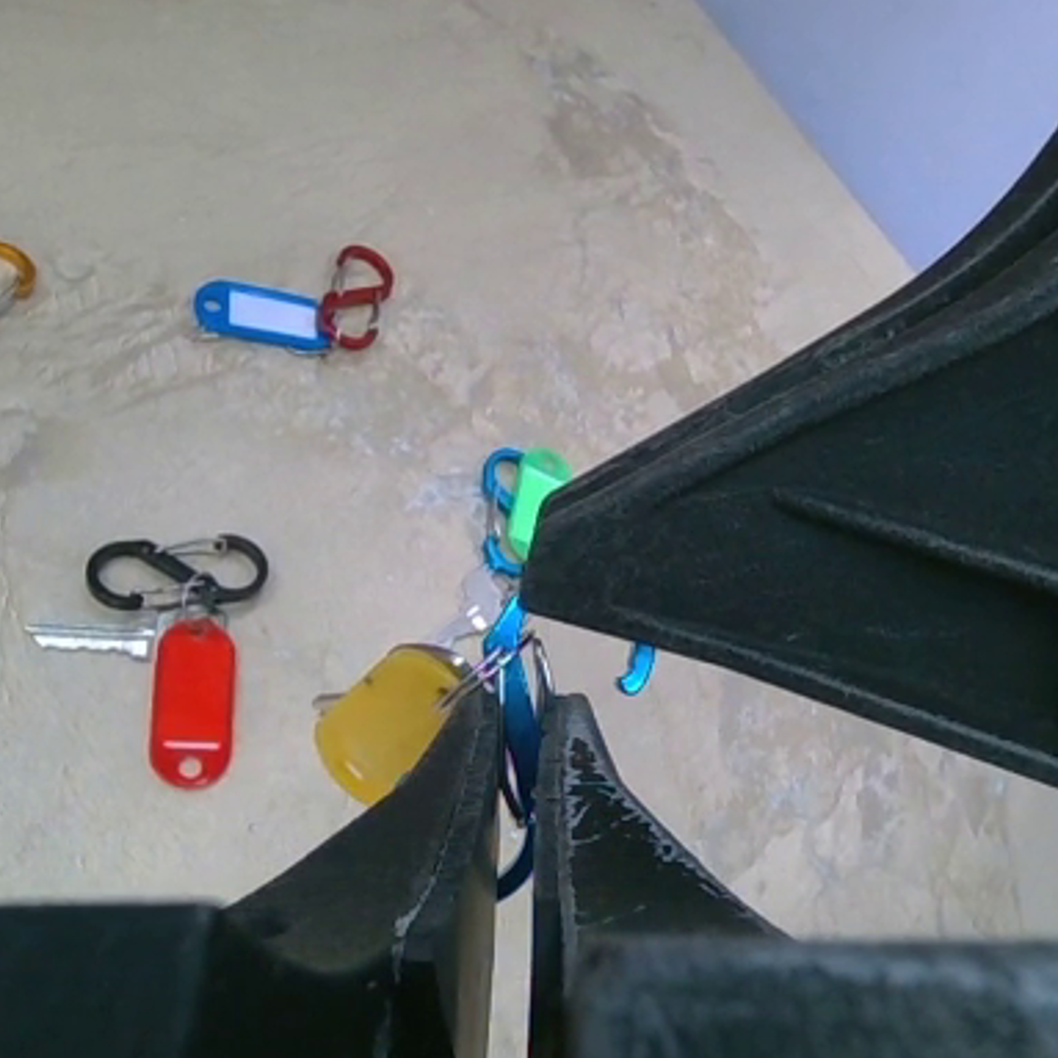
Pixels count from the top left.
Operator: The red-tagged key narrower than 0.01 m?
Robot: no
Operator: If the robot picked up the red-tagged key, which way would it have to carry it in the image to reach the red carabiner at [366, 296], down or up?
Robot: up
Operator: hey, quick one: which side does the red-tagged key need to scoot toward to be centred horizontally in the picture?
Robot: right
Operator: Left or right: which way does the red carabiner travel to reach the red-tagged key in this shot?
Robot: left
